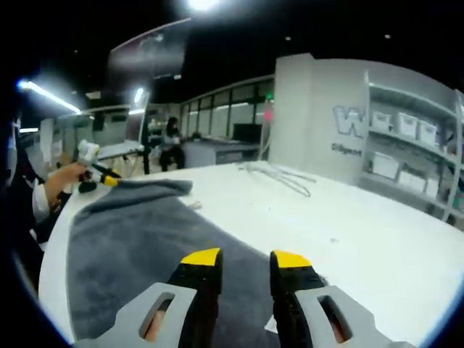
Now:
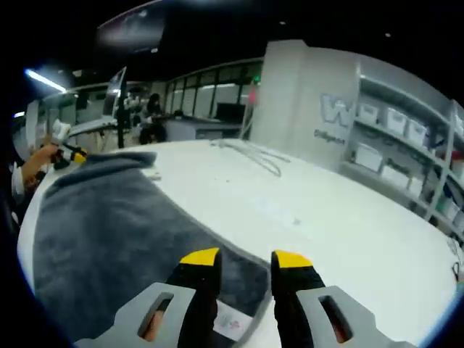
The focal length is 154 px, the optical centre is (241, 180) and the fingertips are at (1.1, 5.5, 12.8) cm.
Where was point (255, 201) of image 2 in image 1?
[294, 224]
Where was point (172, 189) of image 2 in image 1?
[217, 218]
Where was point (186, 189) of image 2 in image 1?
[230, 217]
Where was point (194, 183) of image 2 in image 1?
[235, 211]
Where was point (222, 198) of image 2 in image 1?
[265, 223]
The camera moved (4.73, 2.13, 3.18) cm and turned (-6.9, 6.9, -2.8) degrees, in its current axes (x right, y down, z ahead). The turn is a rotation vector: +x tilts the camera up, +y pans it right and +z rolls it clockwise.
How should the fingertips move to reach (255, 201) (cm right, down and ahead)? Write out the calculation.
Same point in image 1: (294, 224)
Lens distortion: too large to triangulate
Depth by eye ~ 33.1 cm
Right of the camera = (x - centre x) * depth / focal length = (255 - 241) * 33.1 / 154 = 3.0 cm
Down from the camera = (y - centre y) * depth / focal length = (201 - 180) * 33.1 / 154 = 4.5 cm
From the fingertips = (right, down, depth) - fingertips = (3.0, 4.5, 33.1) - (1.1, 5.5, 12.8) = (1.9, -1.0, 20.3) cm
Between the fingers? no
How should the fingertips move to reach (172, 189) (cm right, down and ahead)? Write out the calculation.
Same point in image 1: (217, 218)
Lens distortion: too large to triangulate
Depth by eye ~ 31.7 cm
Right of the camera ~ -15.3 cm
Down from the camera ~ 2.0 cm
From the fingertips = (right, down, depth) - fingertips = (-15.3, 2.0, 31.7) - (1.1, 5.5, 12.8) = (-16.4, -3.5, 18.9) cm
Between the fingers? no
